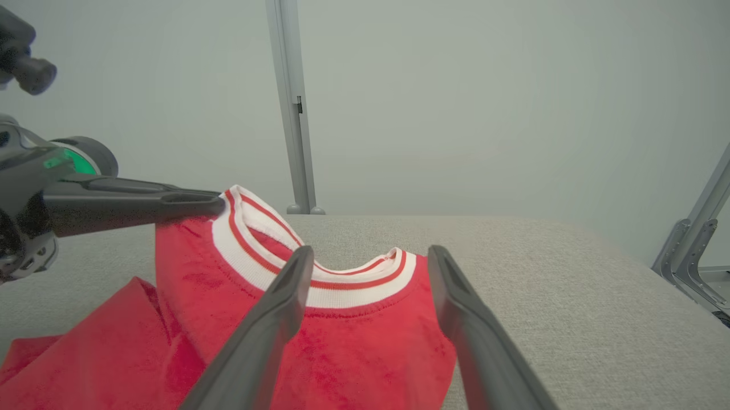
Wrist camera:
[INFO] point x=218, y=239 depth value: 0.167 metres
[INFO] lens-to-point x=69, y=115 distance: 0.651 metres
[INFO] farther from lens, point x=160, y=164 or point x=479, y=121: point x=160, y=164
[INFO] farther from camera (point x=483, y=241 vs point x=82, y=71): point x=82, y=71
